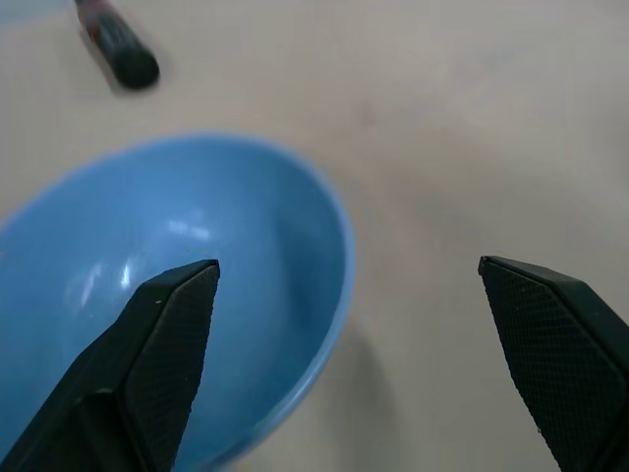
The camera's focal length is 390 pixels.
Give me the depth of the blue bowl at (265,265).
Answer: 18.5cm
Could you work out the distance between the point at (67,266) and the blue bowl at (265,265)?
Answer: 9.4cm
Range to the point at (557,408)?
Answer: 7.1cm
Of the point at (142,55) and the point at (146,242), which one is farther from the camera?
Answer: The point at (142,55)
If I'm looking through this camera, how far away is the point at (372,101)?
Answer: 27.6cm
